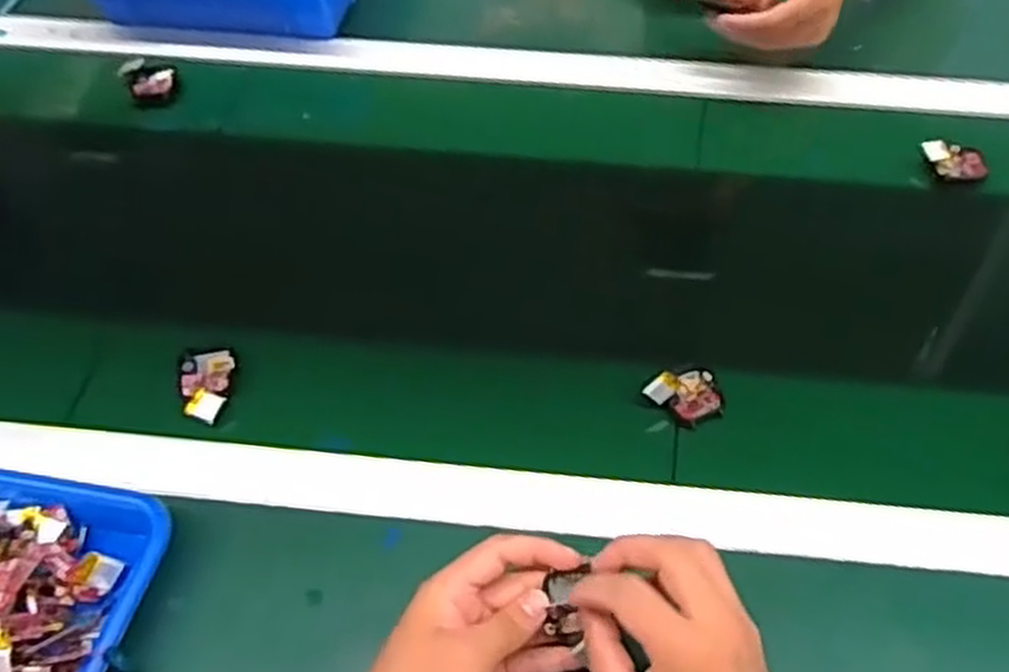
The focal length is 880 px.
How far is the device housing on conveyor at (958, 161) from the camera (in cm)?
72.4
